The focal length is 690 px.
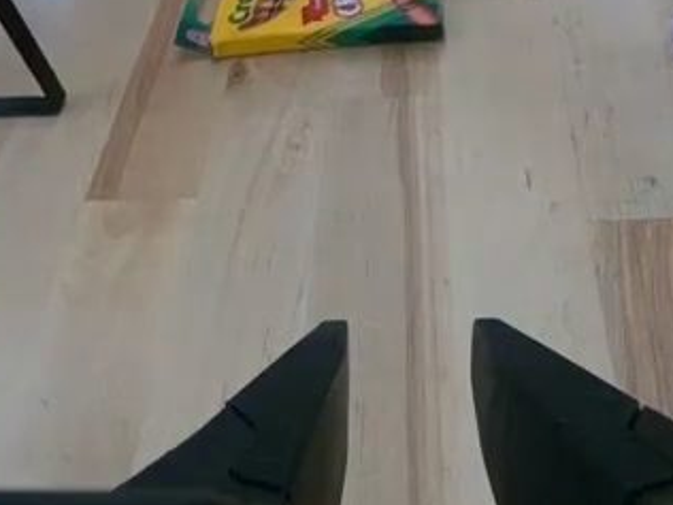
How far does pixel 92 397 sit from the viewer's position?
0.676 ft

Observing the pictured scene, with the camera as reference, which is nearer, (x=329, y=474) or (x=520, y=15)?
(x=329, y=474)

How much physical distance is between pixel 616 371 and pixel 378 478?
0.233 feet

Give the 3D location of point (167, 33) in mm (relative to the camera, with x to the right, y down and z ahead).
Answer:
(-77, -100, 312)

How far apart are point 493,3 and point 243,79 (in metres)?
0.113

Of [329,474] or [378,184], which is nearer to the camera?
[329,474]

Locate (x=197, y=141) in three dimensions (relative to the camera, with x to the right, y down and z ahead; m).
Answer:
(-0.054, -0.043, 0.266)

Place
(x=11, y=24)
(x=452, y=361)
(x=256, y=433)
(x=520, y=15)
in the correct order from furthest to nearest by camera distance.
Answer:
(x=520, y=15)
(x=11, y=24)
(x=452, y=361)
(x=256, y=433)

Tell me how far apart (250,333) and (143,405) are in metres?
0.037

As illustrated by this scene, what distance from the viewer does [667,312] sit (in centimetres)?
19.6

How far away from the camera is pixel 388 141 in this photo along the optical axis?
0.252 meters

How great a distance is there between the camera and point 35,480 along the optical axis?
0.634ft

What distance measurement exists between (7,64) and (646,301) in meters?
0.285

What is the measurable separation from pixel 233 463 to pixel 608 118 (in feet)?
0.722

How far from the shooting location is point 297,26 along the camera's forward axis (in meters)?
0.285

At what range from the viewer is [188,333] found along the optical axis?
0.215m

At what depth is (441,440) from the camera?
0.603 ft

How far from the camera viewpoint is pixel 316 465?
0.228 ft

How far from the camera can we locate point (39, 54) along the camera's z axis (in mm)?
270

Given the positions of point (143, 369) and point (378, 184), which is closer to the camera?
point (143, 369)

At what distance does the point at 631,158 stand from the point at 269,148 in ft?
0.423

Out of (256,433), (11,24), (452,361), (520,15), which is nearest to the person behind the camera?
(256,433)

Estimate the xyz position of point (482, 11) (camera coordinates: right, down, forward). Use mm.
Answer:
(63, -103, 290)
